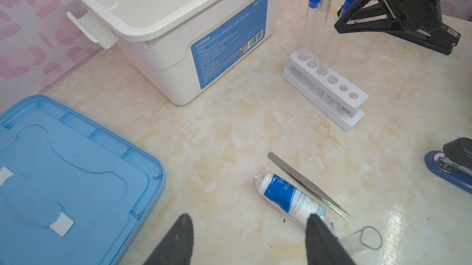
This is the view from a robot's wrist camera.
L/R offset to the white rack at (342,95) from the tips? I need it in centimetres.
15.3 centimetres right to line up with the white rack at (342,95).

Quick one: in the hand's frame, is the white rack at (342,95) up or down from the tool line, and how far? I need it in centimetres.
The TCP, moving up or down in the gripper frame to center on the white rack at (342,95), needs to go 5.9 centimetres down.

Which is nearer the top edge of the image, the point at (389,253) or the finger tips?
The finger tips are closer to the top edge than the point at (389,253).

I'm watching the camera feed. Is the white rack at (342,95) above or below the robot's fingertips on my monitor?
The white rack at (342,95) appears above the robot's fingertips in the shot.

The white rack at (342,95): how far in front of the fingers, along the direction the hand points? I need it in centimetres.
Still 24.5 centimetres.

